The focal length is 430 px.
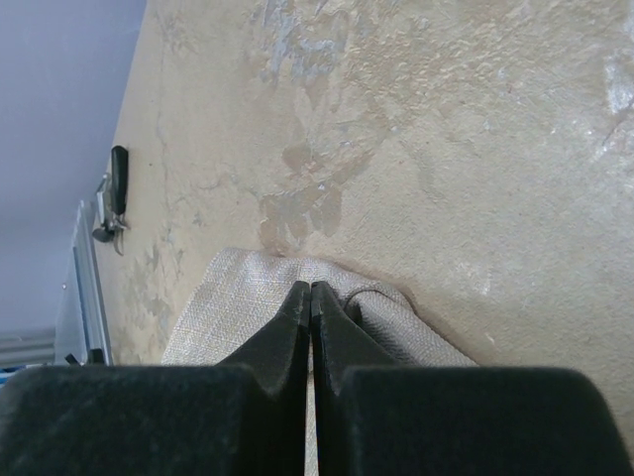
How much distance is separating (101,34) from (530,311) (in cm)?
44.3

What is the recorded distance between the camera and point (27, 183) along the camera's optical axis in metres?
0.486

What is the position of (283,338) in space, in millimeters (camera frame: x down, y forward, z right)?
(22, 92, -7)

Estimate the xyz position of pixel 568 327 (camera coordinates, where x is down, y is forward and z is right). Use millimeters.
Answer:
(20, 94, 55)

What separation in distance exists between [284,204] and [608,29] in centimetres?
12.4

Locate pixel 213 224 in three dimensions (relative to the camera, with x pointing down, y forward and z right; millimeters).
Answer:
(-7, 241, -58)

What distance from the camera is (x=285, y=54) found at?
187 mm

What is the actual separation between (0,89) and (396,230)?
44.2cm

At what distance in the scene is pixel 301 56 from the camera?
17.7 centimetres

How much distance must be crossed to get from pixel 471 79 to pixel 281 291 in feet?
0.324

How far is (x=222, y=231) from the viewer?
23.1cm

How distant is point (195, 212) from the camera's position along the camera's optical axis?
260mm

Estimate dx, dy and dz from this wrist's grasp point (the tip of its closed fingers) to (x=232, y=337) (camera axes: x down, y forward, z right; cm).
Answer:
(2.4, 2.9, -3.3)

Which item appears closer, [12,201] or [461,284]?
[461,284]

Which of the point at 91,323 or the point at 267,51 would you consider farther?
the point at 91,323

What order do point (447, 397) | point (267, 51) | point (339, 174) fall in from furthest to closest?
point (267, 51), point (339, 174), point (447, 397)

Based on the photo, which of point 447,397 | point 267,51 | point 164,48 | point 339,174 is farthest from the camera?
point 164,48

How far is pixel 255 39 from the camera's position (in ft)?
0.684

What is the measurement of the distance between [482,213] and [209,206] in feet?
0.556

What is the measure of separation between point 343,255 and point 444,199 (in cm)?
4.5

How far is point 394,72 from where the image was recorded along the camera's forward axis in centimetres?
13.6

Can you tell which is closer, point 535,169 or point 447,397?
point 447,397

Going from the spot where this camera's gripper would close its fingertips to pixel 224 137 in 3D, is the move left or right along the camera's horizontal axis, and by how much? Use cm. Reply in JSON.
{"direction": "left", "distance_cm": 4.8}

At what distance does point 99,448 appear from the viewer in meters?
0.031

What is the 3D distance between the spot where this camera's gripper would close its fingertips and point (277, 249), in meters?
0.043

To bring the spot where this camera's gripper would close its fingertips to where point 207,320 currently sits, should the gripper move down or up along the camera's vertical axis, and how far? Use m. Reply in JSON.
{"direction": "down", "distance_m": 0.019}

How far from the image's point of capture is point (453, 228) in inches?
4.66
